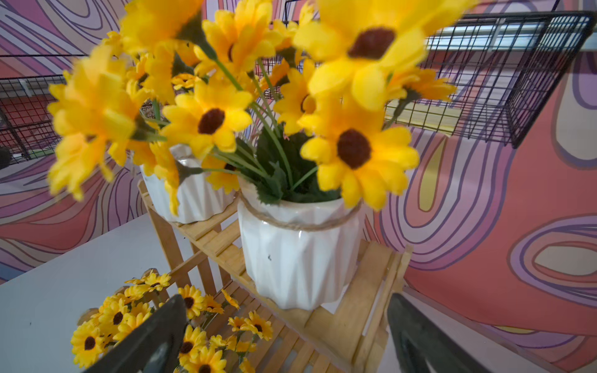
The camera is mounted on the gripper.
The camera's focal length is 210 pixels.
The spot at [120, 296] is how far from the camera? 10.3in
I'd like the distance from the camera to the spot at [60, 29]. 18.6in
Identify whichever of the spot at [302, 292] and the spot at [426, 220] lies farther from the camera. the spot at [426, 220]
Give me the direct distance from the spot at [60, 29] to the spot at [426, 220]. 35.3in
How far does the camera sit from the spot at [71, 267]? 20.0in
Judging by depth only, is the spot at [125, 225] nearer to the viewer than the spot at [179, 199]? no
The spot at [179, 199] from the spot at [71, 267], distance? 21.2in
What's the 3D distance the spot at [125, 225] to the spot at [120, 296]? 18.3in
